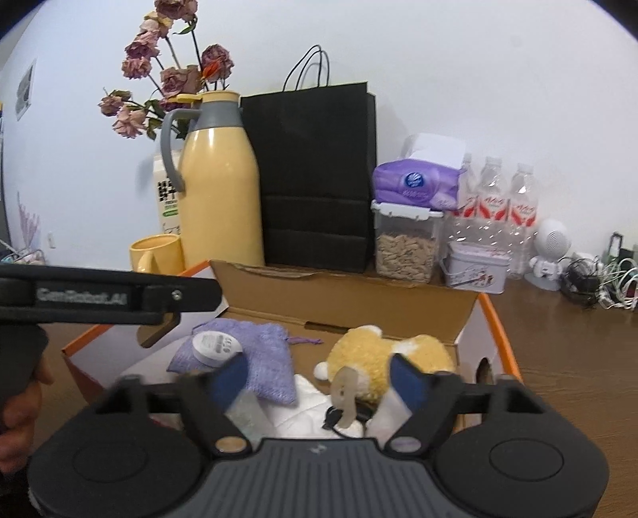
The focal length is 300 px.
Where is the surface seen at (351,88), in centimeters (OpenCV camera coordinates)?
(4.8, -31.6, 39.4)

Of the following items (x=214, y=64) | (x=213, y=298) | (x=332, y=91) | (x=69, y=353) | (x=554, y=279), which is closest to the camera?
(x=213, y=298)

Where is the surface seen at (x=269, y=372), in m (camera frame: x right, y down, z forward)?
(-0.043, 0.071, 0.241)

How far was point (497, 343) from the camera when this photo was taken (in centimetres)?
20.2

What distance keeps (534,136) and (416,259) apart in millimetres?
365

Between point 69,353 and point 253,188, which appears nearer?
point 69,353

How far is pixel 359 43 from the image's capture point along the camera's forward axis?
1.449 ft

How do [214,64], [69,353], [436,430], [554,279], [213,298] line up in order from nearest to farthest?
1. [436,430]
2. [213,298]
3. [69,353]
4. [214,64]
5. [554,279]

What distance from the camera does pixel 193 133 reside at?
1.230 ft

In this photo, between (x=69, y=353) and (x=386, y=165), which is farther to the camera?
(x=386, y=165)

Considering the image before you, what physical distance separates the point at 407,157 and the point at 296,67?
1.036ft

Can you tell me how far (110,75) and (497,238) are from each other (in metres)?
1.230

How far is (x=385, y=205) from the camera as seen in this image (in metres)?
0.437

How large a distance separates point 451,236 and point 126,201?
93.4 centimetres

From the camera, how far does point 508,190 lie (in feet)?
1.494

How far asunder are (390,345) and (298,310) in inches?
5.87

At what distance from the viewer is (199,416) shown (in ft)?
0.214

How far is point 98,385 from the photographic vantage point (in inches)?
5.81

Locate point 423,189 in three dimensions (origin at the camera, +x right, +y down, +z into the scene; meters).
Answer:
(0.151, -0.144, 0.404)

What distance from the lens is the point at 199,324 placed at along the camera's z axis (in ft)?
1.061

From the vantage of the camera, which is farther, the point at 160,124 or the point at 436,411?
the point at 160,124

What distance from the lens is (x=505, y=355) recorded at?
0.180m

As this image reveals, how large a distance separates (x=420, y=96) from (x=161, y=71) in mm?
481
